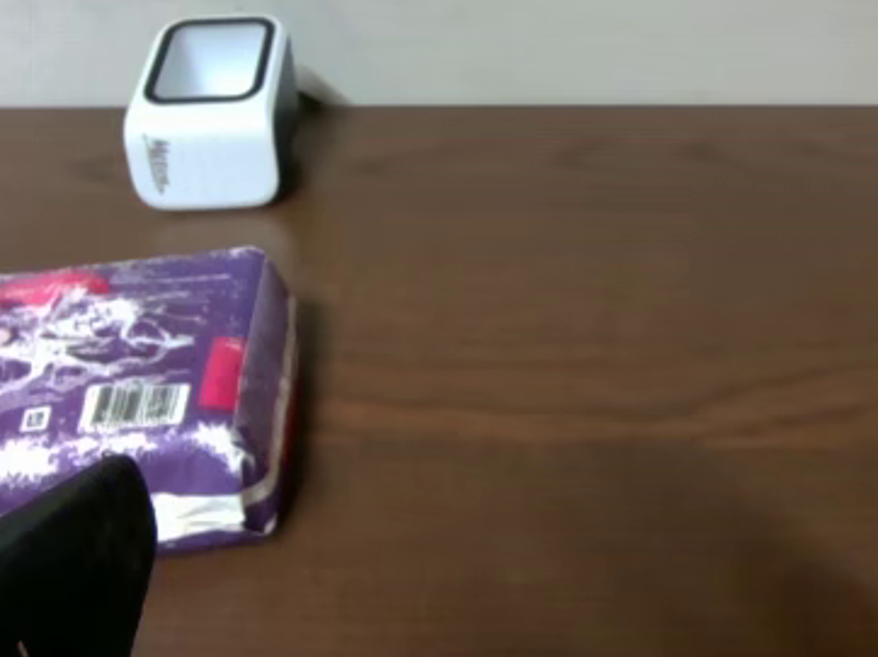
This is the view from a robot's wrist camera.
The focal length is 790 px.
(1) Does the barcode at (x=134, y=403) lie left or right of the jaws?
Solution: left
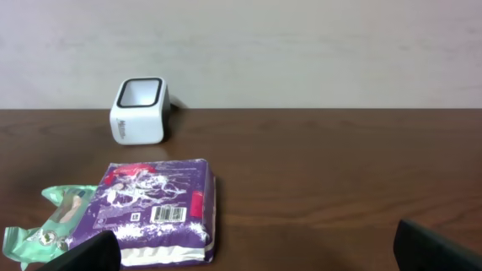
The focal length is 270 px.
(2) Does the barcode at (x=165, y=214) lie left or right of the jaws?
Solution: left
